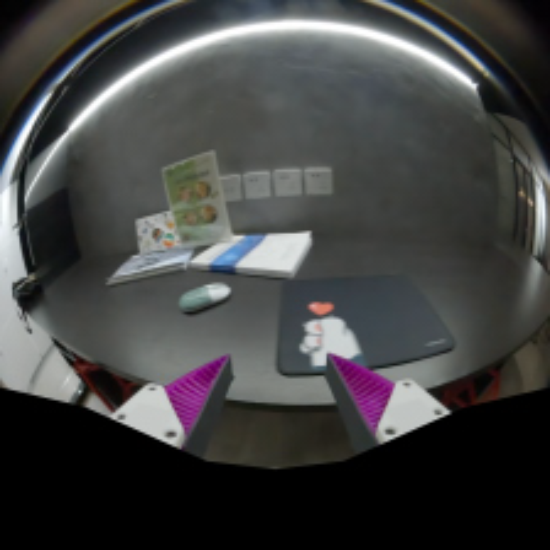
Input: Say how far the dark mat near (369, 325) is from the wall near (369, 148). Measure in centimeters. Reply in plain English.
Output: Roughly 58.3 cm.
Input: How far is the card near (192, 197) from the booklet near (254, 254) (centimeters)? Reply in plain English.
Output: 30.7 cm
Input: Work out how far the card near (192, 197) is from the camera's viewpoint. Measure in centimeters. Reply in plain English.
Output: 65.0 cm or so.
Input: What's the distance from my viewpoint to the surface at (283, 362) (centimeters)? Reply in plain English.
Output: 27.5 cm.
